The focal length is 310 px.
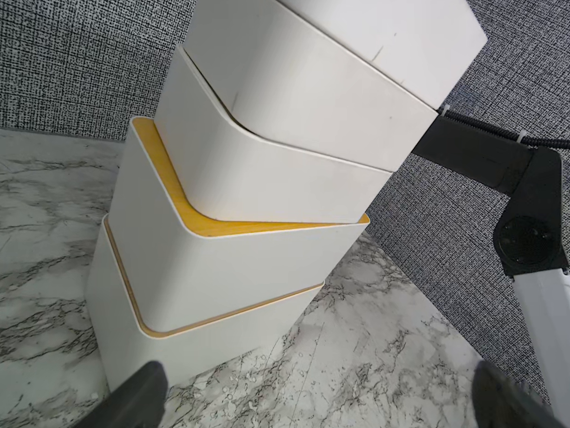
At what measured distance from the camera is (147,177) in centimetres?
21.8

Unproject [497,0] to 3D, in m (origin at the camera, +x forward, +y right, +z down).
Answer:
(0.601, 0.451, -0.423)

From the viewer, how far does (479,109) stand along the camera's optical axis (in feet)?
2.096

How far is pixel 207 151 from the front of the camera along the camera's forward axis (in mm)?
184

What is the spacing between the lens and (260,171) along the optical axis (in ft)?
0.618

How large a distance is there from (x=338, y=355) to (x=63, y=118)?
1.742 ft

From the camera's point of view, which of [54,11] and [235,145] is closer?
[235,145]

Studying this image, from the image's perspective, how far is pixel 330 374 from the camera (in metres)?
0.401

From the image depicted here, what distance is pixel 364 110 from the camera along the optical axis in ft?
0.646

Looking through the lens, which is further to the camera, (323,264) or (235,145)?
(323,264)

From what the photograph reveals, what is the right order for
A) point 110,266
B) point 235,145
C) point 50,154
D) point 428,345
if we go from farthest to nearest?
point 428,345 → point 50,154 → point 110,266 → point 235,145

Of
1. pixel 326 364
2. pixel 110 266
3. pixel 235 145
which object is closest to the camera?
pixel 235 145

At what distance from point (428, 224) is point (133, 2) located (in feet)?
2.304

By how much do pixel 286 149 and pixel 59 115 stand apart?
0.481m

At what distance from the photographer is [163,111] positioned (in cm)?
23.6

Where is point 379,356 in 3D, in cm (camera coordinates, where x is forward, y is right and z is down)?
(46.8, 14.5, 20.0)

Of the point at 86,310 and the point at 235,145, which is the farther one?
the point at 86,310

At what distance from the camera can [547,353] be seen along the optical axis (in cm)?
28.5

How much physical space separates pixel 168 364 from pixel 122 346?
0.038m

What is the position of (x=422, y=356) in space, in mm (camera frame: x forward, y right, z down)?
(516, 233, 223)

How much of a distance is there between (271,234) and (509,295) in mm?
646

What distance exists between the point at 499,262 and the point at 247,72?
0.693m

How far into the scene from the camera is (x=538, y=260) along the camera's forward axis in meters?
0.300
